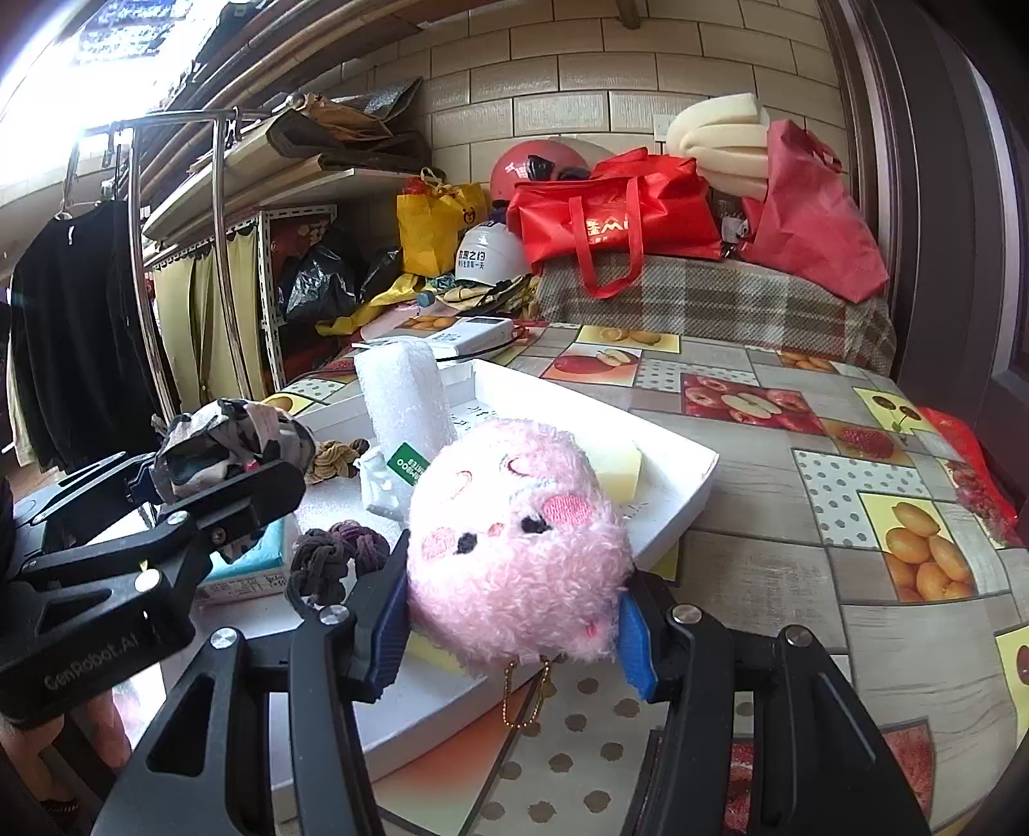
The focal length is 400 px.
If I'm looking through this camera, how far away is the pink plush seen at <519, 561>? The pink plush seen at <519, 561> sits about 8.2 centimetres away.
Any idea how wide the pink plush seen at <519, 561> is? Close to 5.3 centimetres.
